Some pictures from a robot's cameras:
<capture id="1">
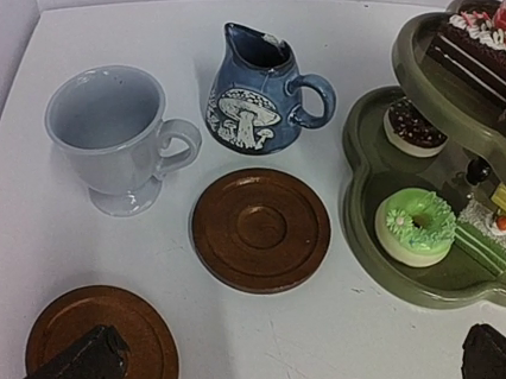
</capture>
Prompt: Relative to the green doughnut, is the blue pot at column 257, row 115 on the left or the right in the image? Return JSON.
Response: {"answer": "left"}

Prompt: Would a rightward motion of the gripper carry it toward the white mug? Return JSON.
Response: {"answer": false}

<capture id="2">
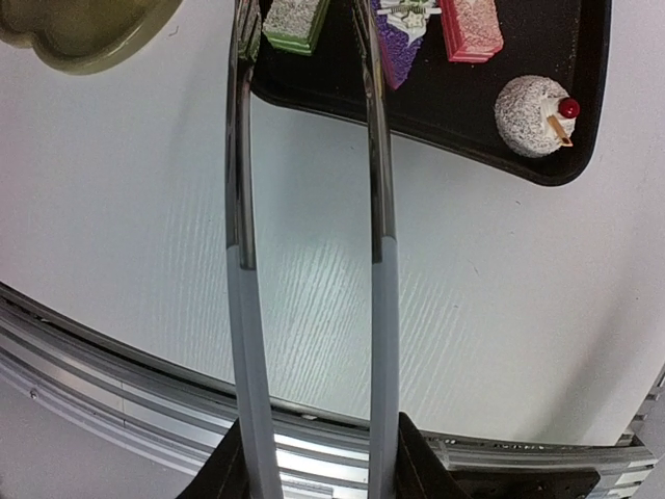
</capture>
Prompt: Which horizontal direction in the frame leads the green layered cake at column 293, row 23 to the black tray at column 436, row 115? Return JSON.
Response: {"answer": "right"}

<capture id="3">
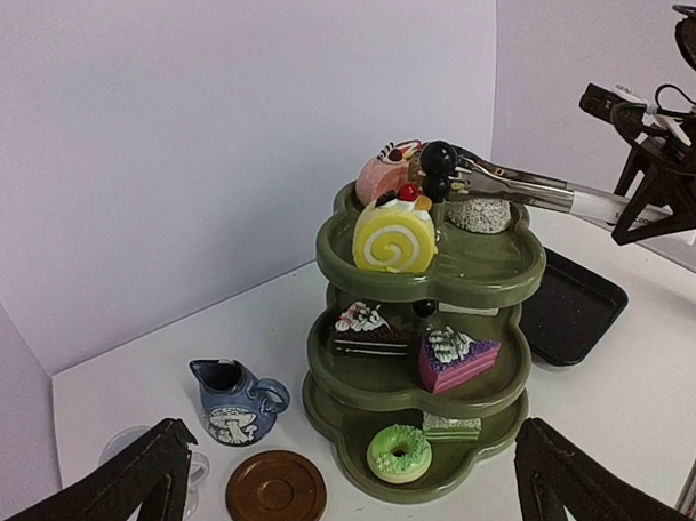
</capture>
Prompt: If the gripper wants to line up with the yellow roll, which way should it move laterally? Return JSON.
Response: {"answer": "right"}

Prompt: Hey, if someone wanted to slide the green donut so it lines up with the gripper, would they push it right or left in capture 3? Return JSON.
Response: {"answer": "left"}

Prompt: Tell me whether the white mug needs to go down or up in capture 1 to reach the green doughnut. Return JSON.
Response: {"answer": "down"}

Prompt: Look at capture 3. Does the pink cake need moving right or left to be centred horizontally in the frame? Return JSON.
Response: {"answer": "left"}

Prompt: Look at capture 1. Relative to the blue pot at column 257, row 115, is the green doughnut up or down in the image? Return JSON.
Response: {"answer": "down"}

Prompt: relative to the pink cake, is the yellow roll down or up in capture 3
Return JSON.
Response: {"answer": "up"}

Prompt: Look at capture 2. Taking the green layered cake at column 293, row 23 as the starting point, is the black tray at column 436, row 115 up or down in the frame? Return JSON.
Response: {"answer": "down"}

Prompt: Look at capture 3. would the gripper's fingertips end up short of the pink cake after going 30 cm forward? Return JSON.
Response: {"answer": false}

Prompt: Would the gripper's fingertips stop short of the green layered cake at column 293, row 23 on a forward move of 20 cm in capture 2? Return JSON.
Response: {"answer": false}

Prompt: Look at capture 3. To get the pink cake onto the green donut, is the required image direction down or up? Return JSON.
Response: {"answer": "down"}

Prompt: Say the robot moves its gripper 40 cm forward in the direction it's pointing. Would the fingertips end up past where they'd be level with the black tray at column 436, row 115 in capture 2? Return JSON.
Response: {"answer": true}

